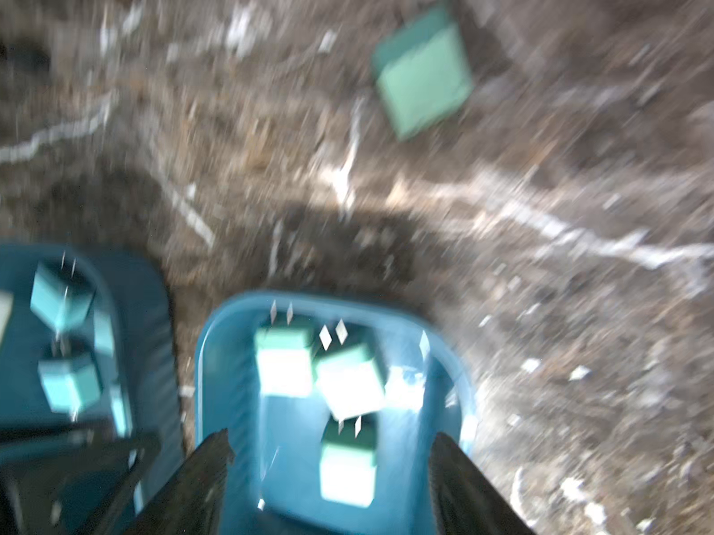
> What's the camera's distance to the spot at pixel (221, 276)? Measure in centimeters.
23.9
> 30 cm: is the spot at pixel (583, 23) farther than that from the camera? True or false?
False
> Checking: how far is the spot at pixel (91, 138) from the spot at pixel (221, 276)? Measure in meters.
0.158
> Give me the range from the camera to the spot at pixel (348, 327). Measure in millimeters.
223
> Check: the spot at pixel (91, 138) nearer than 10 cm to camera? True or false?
False
